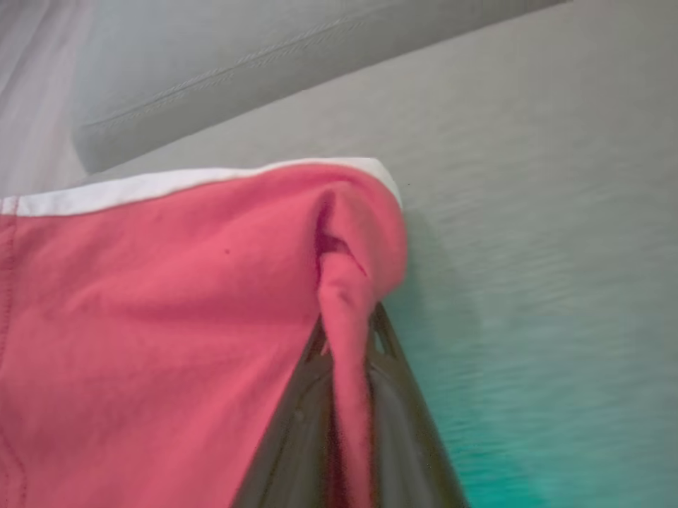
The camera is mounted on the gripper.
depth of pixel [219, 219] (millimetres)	161
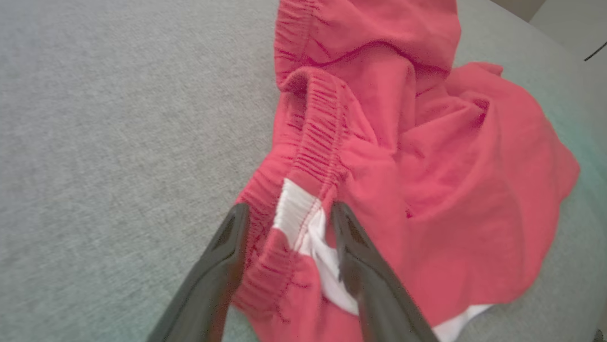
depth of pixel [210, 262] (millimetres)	75
